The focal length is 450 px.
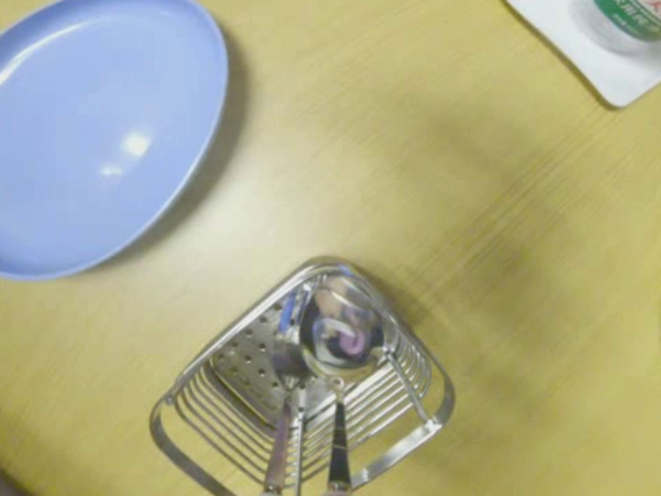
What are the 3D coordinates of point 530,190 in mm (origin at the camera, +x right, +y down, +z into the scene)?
(116, -46, 247)

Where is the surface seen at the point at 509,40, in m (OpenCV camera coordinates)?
(0.108, -0.164, 0.244)

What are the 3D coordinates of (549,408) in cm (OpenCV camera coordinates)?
(14.5, 11.2, 24.8)

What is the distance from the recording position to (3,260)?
0.748ft

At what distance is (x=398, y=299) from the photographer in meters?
0.246

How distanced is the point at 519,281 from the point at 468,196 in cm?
6.5

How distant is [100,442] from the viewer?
0.245 m

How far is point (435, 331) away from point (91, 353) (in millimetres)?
212

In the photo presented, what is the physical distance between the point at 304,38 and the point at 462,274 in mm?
187

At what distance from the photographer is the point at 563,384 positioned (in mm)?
248

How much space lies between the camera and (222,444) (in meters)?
0.240

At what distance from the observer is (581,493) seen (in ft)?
0.805

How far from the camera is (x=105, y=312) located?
0.804 feet

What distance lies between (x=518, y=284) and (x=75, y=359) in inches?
11.03

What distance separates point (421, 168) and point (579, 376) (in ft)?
0.594

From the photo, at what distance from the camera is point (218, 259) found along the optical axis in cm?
24.5

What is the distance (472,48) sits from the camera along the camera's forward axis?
0.244 meters

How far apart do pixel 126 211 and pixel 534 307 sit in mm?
244
